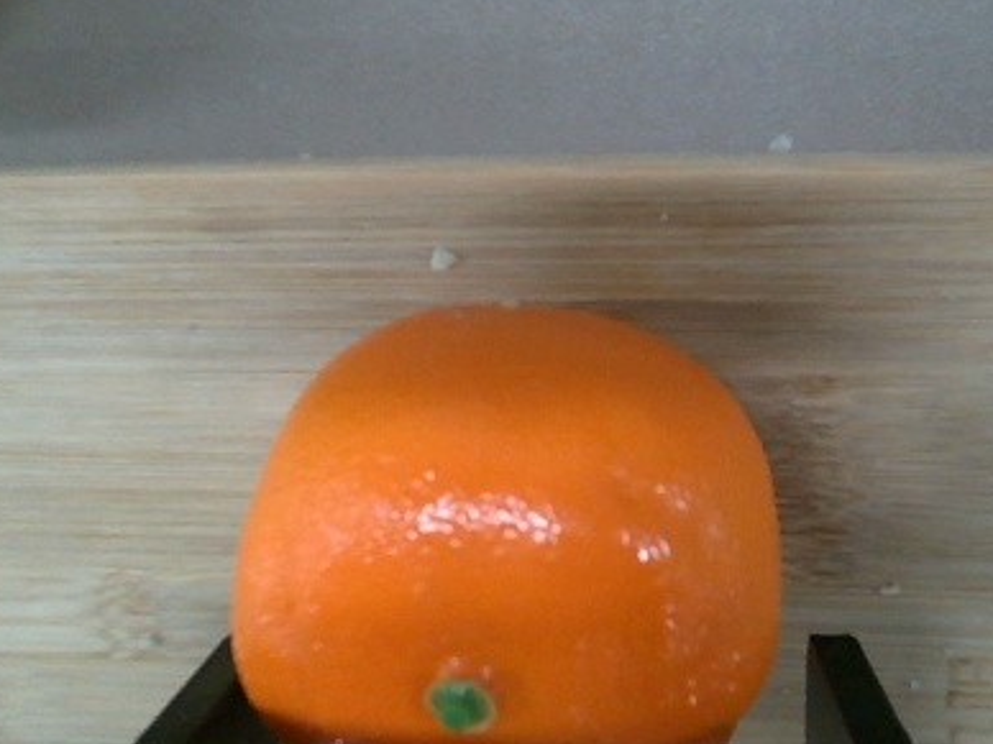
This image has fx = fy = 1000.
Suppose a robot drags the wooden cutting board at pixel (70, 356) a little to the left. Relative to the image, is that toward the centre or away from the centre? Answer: away from the centre
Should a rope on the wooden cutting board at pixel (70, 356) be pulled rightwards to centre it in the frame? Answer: yes
